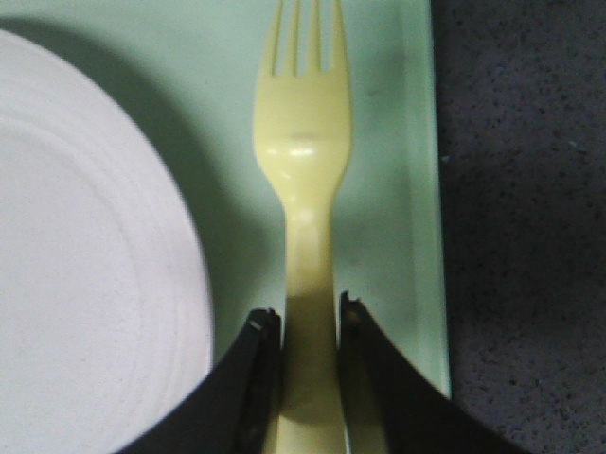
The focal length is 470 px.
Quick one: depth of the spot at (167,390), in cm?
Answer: approx. 18.5 cm
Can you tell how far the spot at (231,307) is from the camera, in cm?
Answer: approx. 18.2 cm
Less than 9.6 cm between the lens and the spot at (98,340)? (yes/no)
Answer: no
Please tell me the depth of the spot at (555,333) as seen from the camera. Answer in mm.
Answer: approx. 169 mm
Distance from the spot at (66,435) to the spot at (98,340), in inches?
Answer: approx. 1.7 in
